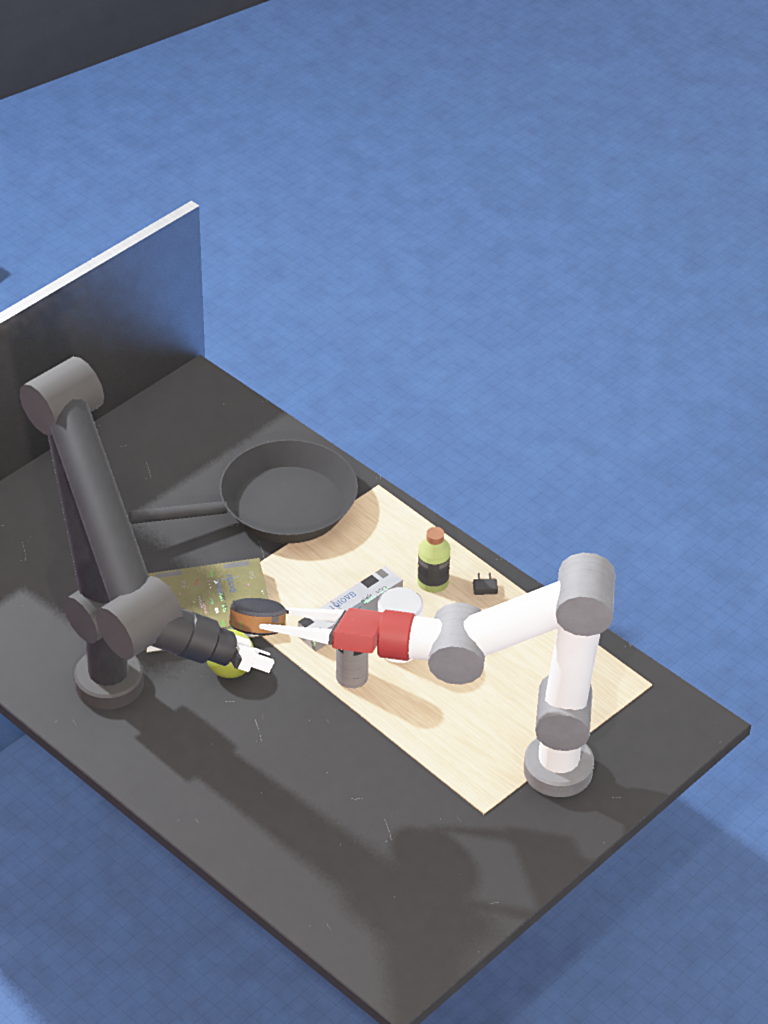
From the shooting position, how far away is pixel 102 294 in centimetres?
442.1

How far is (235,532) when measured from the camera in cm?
439.2

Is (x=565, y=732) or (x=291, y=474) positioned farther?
(x=291, y=474)

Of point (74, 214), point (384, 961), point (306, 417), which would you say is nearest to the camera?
point (384, 961)

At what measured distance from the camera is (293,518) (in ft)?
14.466

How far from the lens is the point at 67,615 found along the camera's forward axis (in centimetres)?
400.7

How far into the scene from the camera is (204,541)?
4.374 metres

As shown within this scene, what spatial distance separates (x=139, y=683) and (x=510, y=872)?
0.685m

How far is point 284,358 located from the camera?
18.857ft

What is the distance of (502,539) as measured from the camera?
5.344 m

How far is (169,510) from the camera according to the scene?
4.334 m

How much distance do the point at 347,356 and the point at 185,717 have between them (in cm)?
182.0

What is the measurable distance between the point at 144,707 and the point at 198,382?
796 mm

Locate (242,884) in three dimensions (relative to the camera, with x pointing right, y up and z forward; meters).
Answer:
(-0.214, -0.564, 3.849)

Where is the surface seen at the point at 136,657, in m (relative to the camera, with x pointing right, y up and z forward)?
(-0.403, -0.237, 4.134)

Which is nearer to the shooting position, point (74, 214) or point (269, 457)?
point (269, 457)

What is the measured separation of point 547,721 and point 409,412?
6.062ft
